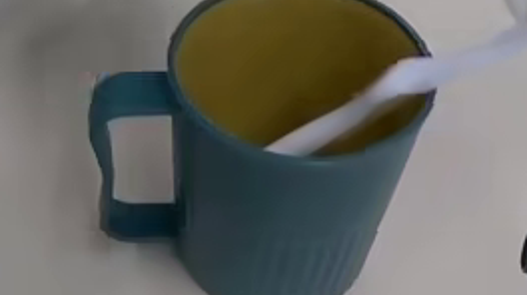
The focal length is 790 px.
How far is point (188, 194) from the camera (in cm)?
25.2
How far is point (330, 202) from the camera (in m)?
0.229
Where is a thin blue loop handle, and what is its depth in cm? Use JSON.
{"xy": [124, 94], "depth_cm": 23.1}
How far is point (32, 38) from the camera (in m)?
0.363
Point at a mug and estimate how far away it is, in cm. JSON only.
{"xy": [270, 230], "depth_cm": 23.9}
